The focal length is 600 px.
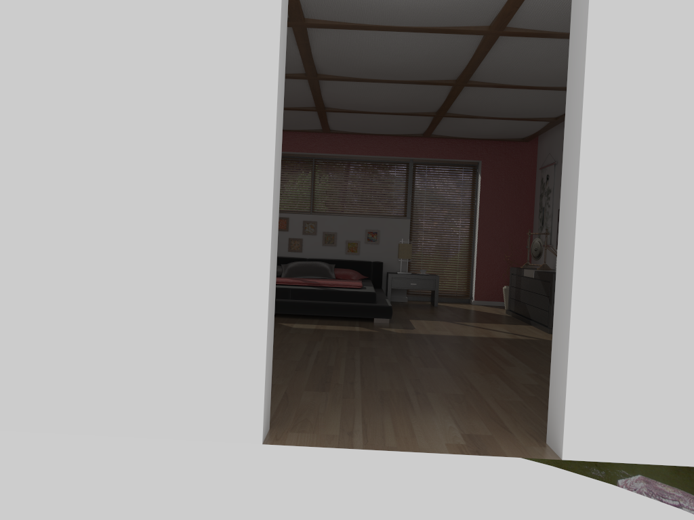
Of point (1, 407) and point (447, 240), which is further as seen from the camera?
point (447, 240)

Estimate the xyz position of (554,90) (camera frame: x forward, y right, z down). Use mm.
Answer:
(5707, 1973, -1612)

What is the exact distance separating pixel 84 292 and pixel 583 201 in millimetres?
2015

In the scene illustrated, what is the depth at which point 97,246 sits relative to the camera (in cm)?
240

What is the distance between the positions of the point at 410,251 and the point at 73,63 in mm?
6342

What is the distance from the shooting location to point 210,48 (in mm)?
2372

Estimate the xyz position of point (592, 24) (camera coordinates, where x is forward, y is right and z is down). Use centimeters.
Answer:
(235, 96, -92)

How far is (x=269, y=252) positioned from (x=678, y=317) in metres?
1.64

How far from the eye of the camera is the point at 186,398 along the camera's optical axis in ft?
7.92

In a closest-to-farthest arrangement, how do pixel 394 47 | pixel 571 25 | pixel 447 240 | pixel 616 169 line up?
pixel 616 169
pixel 571 25
pixel 394 47
pixel 447 240

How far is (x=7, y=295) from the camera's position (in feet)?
7.91

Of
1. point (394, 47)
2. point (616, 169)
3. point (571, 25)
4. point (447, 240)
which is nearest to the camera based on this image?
point (616, 169)

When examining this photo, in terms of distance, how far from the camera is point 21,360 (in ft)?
7.94

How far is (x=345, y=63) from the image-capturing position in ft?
16.7

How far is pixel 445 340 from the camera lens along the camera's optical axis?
17.5 feet

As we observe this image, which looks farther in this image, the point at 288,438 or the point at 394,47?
the point at 394,47

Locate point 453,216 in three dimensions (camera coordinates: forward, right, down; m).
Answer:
(8.92, 1.58, -0.65)

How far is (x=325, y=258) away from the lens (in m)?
8.56

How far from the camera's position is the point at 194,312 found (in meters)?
2.40

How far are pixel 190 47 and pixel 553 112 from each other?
517 cm

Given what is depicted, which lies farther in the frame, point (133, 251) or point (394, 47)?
point (394, 47)

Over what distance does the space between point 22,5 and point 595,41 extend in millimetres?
2259

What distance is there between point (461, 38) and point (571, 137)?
2.29m
